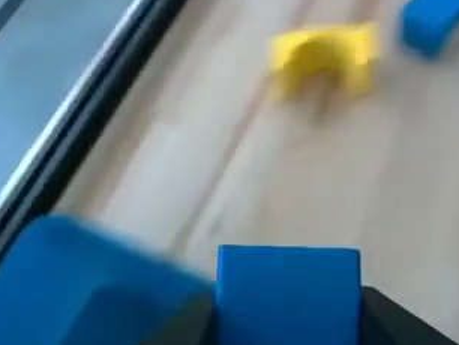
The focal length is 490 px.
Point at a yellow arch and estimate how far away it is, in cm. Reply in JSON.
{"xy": [336, 48], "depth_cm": 30.8}
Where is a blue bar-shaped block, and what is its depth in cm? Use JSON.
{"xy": [450, 0], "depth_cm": 29.6}
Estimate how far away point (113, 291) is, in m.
0.288
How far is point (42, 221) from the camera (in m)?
0.238
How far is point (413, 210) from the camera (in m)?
0.278
